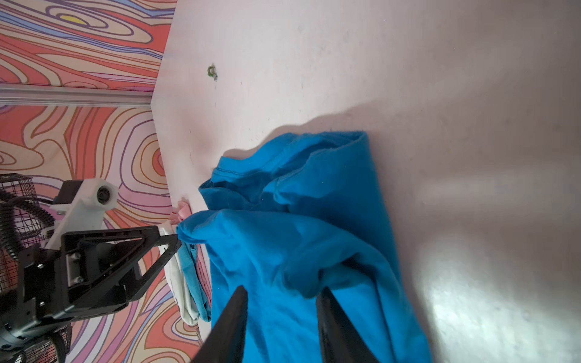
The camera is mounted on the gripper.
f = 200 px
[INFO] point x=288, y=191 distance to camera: 0.127m.
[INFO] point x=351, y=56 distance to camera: 0.109m.
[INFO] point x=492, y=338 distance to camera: 0.083m.
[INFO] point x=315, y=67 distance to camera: 0.128m.
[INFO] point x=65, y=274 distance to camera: 0.175m.
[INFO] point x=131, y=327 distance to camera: 0.596m.
